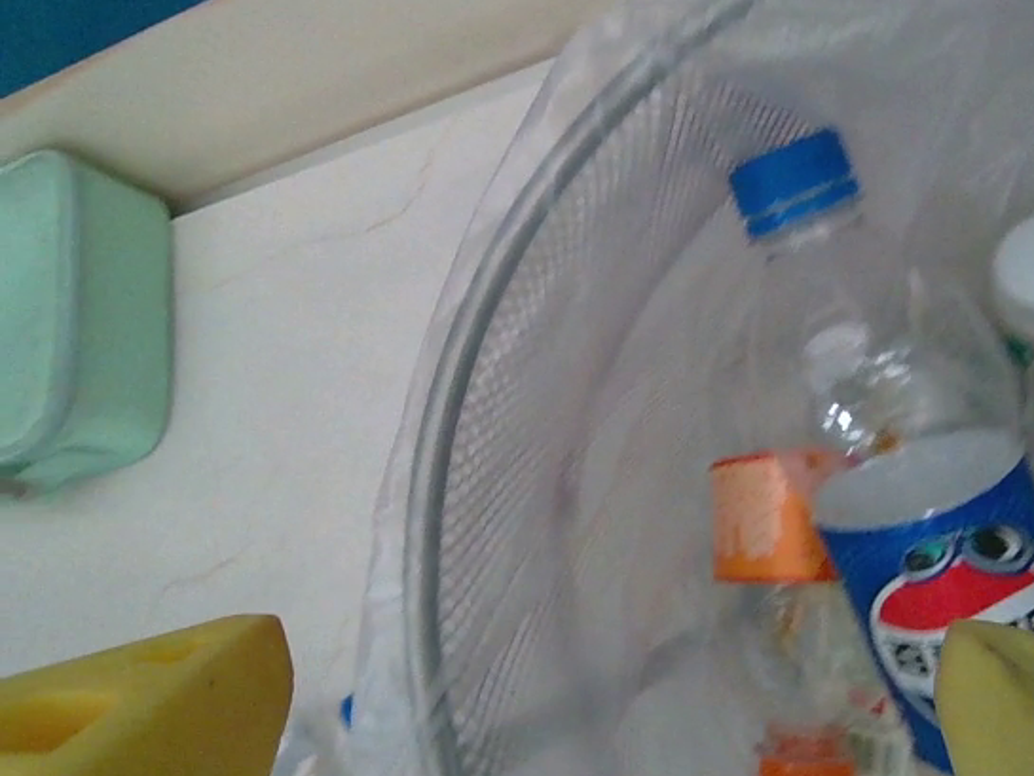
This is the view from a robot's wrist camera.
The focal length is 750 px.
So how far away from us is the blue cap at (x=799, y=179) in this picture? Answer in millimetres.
181 mm
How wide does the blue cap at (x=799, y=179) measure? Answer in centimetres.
1.7 cm
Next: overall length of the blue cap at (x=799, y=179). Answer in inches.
1.2 in
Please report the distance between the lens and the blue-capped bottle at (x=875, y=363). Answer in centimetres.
19.1 cm
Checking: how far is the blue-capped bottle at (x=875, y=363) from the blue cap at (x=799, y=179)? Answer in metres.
0.051 m
